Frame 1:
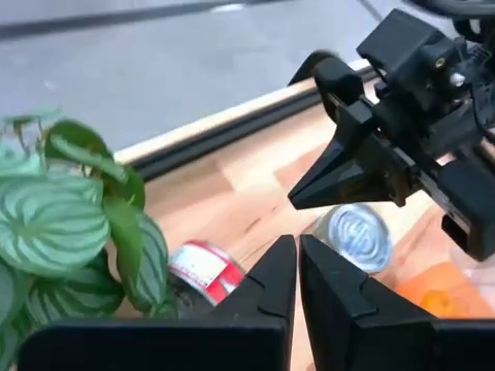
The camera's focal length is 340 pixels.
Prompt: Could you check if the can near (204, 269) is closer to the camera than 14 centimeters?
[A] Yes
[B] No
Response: B

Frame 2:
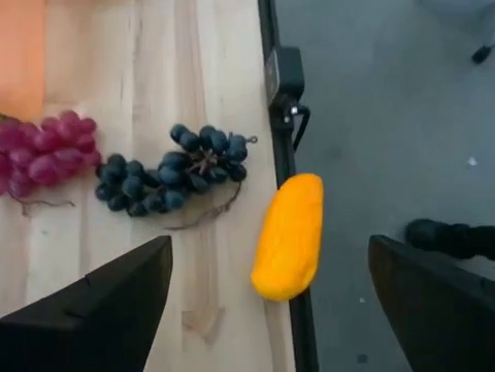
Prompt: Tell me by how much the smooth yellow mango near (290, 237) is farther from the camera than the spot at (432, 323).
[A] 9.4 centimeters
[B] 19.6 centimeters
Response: B

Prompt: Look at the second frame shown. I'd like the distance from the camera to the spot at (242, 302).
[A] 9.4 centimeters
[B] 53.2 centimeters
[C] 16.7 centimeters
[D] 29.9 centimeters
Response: D

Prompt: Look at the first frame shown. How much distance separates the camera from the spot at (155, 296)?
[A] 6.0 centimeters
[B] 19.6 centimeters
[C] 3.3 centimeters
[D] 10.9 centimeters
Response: B

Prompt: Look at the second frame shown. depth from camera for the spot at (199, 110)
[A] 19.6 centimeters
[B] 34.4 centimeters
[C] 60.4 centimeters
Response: B

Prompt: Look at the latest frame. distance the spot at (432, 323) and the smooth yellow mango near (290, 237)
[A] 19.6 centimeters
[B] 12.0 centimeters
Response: A

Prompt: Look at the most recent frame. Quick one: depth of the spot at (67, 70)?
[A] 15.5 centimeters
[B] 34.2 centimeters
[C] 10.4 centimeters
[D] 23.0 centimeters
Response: B

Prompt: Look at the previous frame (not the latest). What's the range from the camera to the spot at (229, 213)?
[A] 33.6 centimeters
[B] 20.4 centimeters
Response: A

